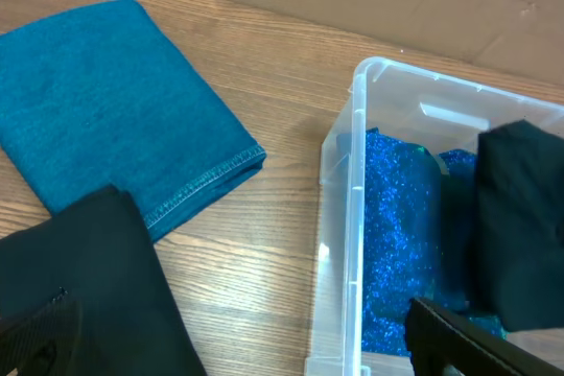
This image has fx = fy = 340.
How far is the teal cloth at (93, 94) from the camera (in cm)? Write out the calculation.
Physical size ≈ 28.3 cm
Edge pixels: (38, 19), (186, 220)
Size in the image = √((186 - 38)² + (220 - 19)²) = 250 px
Distance from the camera = focal length · physical size / size in the image = 340 · 28.3 / 250 = 38.5 cm
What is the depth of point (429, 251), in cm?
35.3
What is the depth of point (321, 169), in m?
0.45
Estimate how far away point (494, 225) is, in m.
0.30
